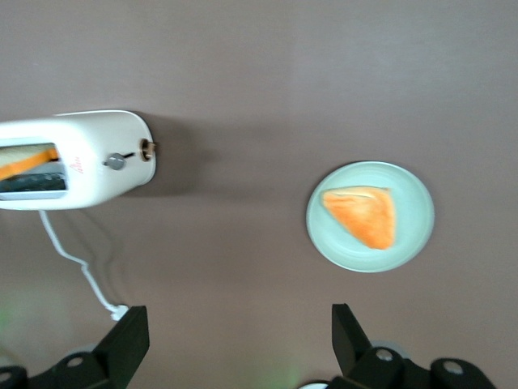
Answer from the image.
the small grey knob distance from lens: 427 millimeters
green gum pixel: No green gum in view
